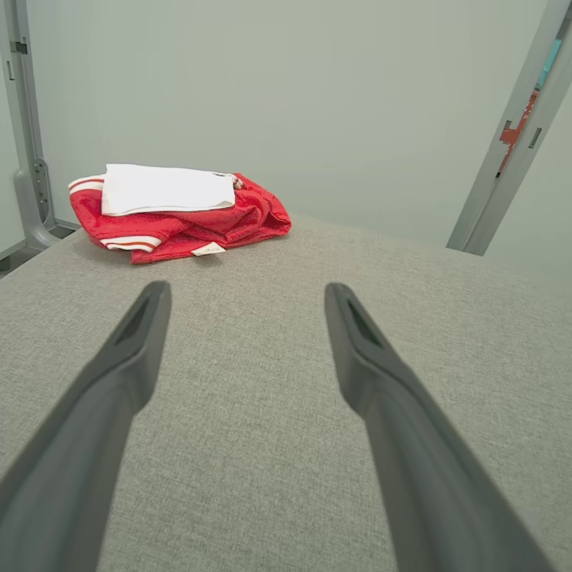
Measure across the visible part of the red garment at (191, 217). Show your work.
True size ≈ 22.3 cm
Edge pixels: (78, 220), (288, 216)
Size in the image = √((288 - 78)² + (220 - 216)²) = 210 px
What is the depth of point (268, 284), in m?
0.356
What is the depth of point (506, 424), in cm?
24.9
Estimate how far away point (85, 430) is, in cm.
6.5
